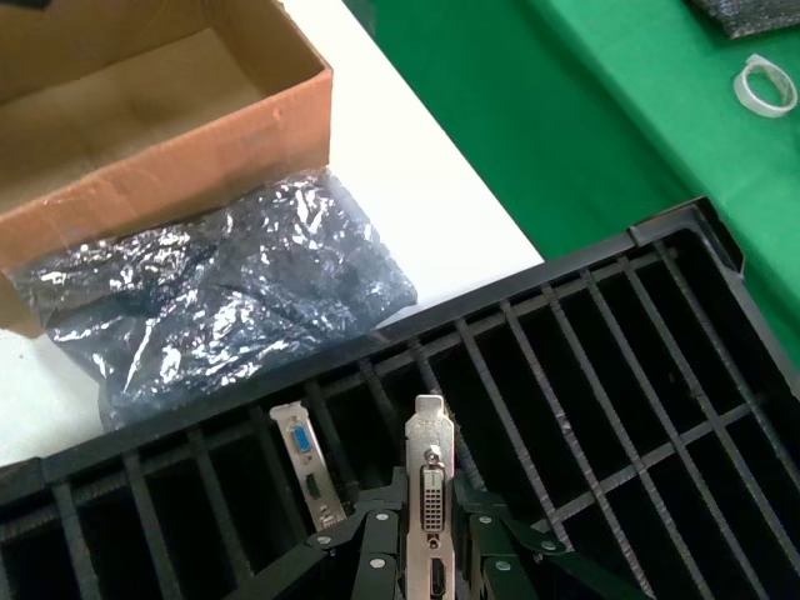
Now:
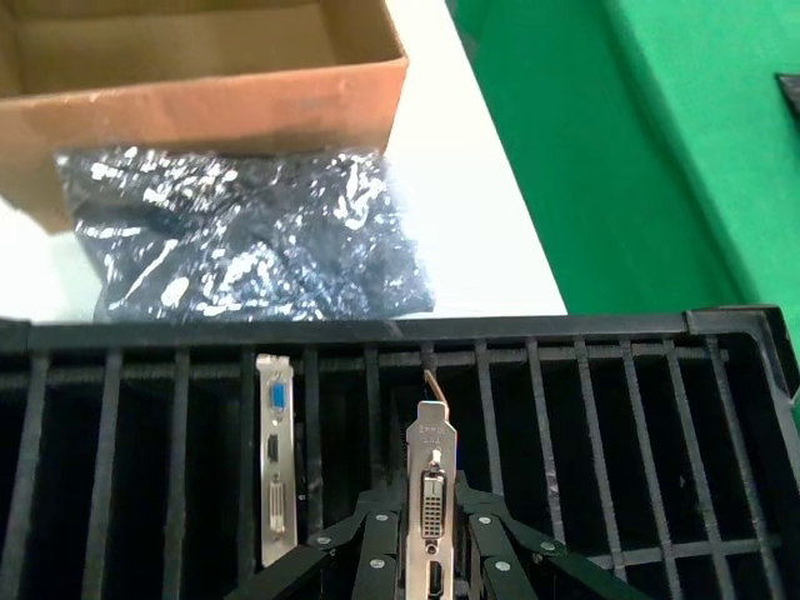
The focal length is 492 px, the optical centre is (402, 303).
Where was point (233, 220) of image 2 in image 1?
[201, 280]
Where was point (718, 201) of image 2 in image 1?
[641, 107]
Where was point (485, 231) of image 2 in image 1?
[438, 207]
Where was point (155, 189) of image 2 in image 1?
[118, 275]
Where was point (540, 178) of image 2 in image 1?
[470, 130]
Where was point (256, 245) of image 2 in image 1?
[232, 295]
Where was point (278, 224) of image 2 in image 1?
[244, 269]
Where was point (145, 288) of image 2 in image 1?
[141, 371]
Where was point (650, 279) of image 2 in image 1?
[601, 196]
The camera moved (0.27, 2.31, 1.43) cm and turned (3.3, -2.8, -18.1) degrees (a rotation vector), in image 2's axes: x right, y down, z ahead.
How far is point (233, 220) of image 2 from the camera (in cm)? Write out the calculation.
In image 1: (201, 280)
Lens distortion: small
Corrected for the turn = (201, 280) rotated by (-3.3, 2.8, 18.1) degrees = (241, 252)
Disparity in y = 252 - 220 = 32 px
Pixels from centre = 252 - 303 = -51 px
Depth = (focal length * move down - pixels from centre * move ahead) / disparity = (492 * 2.31 - (-51) * 1.43) / 32 = (1136.52 - (-72.93)) / 32 = 1209.45 / 32 = 37.8 cm
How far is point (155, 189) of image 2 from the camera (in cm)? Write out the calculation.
In image 1: (118, 275)
Lens distortion: small
Corrected for the turn = (118, 275) rotated by (-3.3, 2.8, 18.1) degrees = (168, 223)
Disparity in y = 223 - 189 = 34 px
Pixels from centre = 223 - 303 = -80 px
Depth = (focal length * move down - pixels from centre * move ahead) / disparity = (492 * 2.31 - (-80) * 1.43) / 34 = (1136.52 - (-114.4)) / 34 = 1250.92 / 34 = 36.8 cm
